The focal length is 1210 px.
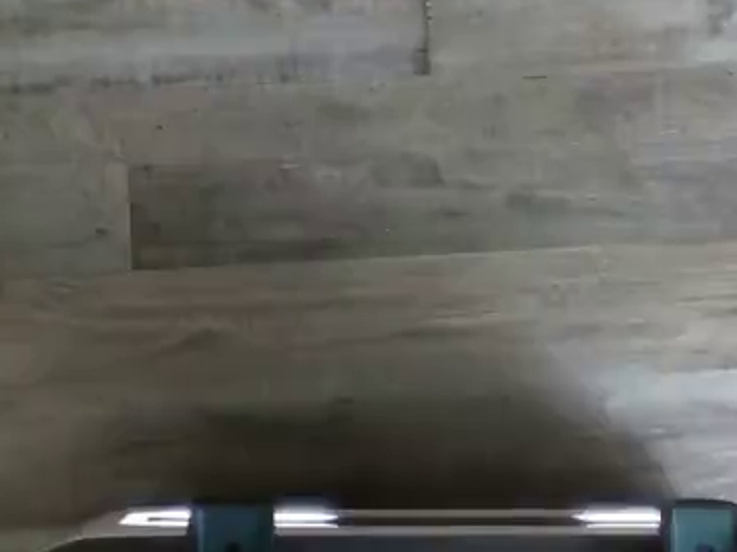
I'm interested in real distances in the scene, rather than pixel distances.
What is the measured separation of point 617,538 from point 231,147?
476 mm

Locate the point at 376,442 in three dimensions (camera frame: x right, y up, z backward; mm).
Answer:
(6, -131, -946)

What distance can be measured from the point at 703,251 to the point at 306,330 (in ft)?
1.047

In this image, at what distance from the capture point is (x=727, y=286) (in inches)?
37.26

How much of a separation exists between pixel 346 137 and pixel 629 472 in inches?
13.57

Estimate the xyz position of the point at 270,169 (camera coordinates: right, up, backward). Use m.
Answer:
(-0.078, 0.084, -0.956)

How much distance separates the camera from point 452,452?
0.944m

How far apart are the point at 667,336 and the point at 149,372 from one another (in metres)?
0.408

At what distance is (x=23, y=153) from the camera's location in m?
0.961

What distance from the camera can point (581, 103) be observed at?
37.52 inches

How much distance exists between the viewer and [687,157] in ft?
3.117

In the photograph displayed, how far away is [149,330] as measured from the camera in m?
0.954

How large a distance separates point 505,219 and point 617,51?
0.526 ft

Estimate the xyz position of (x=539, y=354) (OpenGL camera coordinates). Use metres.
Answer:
(0.134, -0.062, -0.945)

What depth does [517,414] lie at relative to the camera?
0.944 m

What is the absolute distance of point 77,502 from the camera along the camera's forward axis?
0.950 m

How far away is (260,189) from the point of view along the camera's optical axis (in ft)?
3.134

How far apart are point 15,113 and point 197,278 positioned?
19.3 cm
